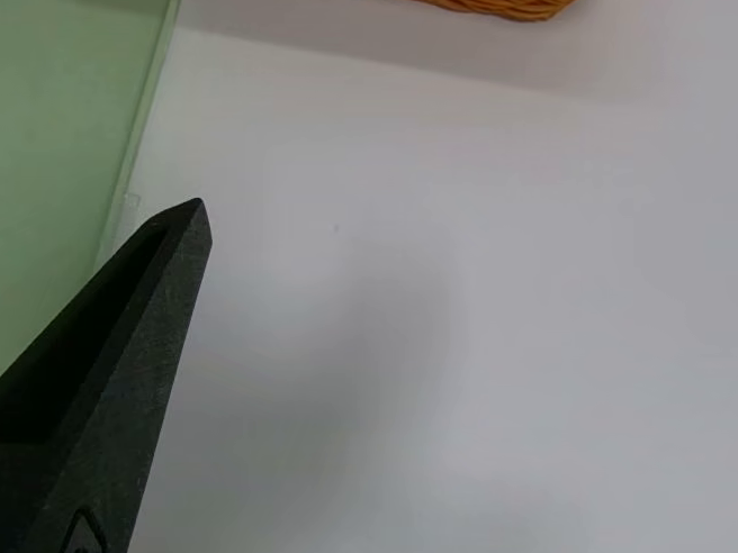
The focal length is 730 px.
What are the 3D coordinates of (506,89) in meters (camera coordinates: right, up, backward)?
(0.065, 0.088, -0.337)

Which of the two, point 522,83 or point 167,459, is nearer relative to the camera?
point 167,459

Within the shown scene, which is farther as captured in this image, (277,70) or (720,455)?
(277,70)

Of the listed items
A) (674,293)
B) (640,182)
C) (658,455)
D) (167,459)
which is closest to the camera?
(167,459)

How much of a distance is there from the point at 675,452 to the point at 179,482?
186 millimetres

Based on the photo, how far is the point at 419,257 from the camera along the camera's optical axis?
298 mm

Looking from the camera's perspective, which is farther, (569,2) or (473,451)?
(569,2)

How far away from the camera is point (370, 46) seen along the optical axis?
335mm

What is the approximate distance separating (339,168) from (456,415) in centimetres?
11.3

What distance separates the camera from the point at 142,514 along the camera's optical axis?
0.250m

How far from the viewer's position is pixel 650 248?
314mm

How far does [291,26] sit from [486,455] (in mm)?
207

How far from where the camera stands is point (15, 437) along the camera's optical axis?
0.260ft

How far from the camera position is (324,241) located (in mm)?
295

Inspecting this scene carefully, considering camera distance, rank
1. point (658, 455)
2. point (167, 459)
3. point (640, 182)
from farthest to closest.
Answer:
point (640, 182) → point (658, 455) → point (167, 459)

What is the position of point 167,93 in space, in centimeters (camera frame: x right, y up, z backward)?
(-8.4, 7.7, -31.1)

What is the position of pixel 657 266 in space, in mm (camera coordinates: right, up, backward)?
(126, 4, -311)

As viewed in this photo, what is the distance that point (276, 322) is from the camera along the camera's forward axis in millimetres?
280

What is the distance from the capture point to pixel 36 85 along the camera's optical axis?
30.3 centimetres

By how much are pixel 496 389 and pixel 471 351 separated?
1.8 centimetres

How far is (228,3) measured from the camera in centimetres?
33.4

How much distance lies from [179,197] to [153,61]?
0.212 ft

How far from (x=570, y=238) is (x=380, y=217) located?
3.27 inches
